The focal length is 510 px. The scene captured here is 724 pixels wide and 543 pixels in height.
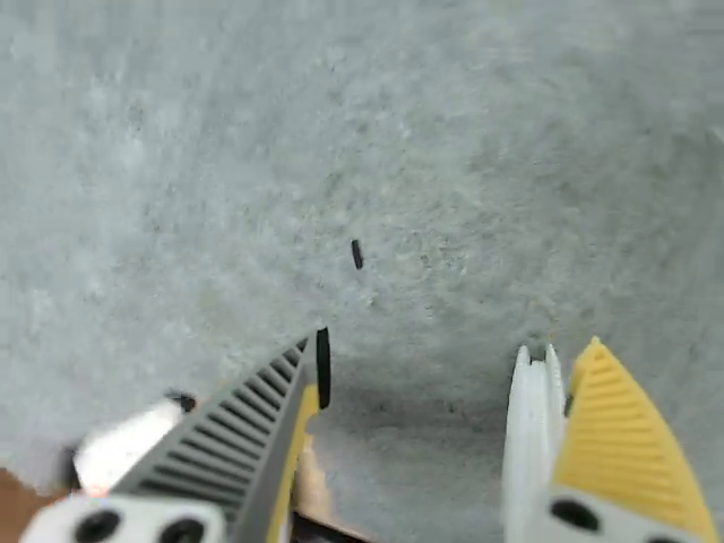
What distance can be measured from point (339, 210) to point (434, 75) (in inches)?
2.49

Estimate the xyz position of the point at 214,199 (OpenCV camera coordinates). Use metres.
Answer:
(-0.055, -0.027, 0.210)

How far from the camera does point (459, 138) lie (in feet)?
0.66

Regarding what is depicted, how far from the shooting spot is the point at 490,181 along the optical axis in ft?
0.68

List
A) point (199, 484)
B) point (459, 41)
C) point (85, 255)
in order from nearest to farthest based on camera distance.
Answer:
point (199, 484), point (459, 41), point (85, 255)

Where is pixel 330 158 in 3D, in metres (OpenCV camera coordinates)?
(-0.008, -0.042, 0.203)

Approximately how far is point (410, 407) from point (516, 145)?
13.4 cm

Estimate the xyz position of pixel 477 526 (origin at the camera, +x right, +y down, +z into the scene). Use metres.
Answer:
(0.072, 0.147, 0.291)

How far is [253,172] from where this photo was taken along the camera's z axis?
0.20 metres

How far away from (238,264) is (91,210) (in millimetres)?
62

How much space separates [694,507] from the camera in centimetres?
7.7

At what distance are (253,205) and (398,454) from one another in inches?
5.91

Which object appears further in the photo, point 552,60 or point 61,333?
point 61,333

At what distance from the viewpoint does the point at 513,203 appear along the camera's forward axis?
0.21 meters

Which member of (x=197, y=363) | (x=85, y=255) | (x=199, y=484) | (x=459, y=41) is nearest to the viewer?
(x=199, y=484)

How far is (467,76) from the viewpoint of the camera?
7.49 inches

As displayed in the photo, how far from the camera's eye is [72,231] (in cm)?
21.5

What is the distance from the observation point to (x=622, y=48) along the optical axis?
0.19 metres

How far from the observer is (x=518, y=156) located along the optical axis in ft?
0.67

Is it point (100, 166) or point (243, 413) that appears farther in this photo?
point (100, 166)

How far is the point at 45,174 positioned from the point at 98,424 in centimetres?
12.7

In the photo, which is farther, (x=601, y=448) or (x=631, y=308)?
(x=631, y=308)

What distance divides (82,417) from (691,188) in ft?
0.97
